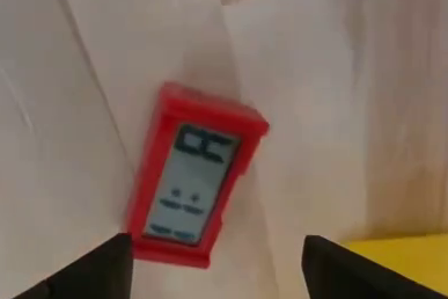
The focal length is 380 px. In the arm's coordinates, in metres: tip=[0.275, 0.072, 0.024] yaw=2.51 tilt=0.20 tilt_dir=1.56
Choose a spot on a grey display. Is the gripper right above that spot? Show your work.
Grey display: pixel (204, 148)
Where the gripper would land: (203, 197)
Error right in the image ≈ 0.000 m
Error up in the image ≈ 0.019 m
Image right, in the arm's axes = (cos(yaw), sin(yaw)) = (cos(2.51), sin(2.51)) = (-0.807, 0.590)
Image up, in the arm's axes = (-sin(yaw), cos(yaw)) = (-0.590, -0.807)
Move = error right × image right + error up × image up = 0.000 × (-0.807, 0.590) + 0.019 × (-0.590, -0.807) = (-0.011, -0.015) m
Goal = tip + move = (0.275, 0.072) + (-0.011, -0.015) = (0.264, 0.057) m
Length of the move = √((-0.011)² + (-0.015)²) = 0.019 m
Lined up (within 0.02 m)? 0.019 < 0.02, so yes
